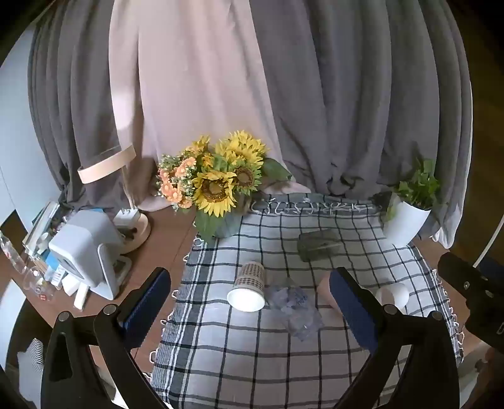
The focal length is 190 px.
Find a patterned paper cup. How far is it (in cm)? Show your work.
Pixel: (249, 286)
Edges: (232, 287), (264, 286)
Size in pixels = sqrt((264 - 232)**2 + (287 - 286)**2) = 32 px
Physical size ~ 6.1 cm
Distance = focal length * physical size / size in pixels = 190 * 6.1 / 32 = 36.2 cm
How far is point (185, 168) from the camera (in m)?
0.364
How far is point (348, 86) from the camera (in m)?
0.393
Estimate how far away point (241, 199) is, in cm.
48.8
